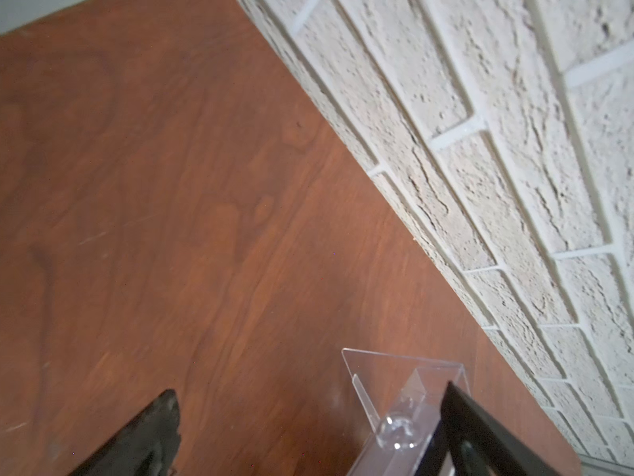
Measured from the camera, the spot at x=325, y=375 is 209 millimetres away.
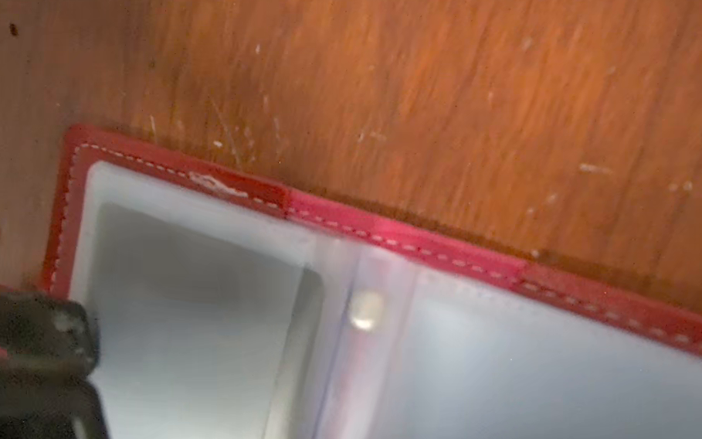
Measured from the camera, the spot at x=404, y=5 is 95 millimetres away.
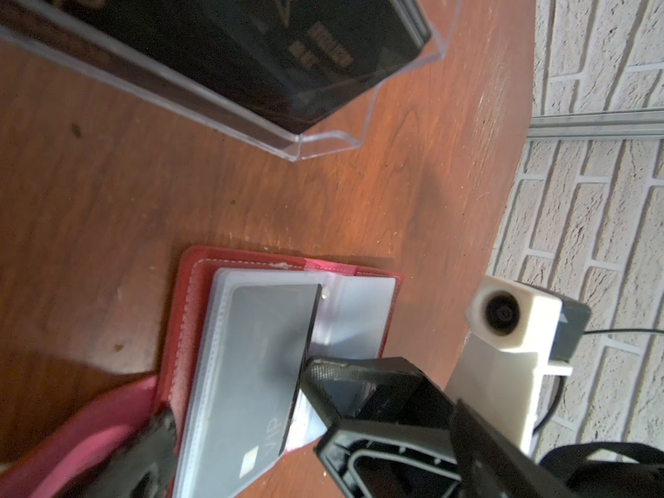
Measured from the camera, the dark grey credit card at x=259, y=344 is 110 millimetres away.
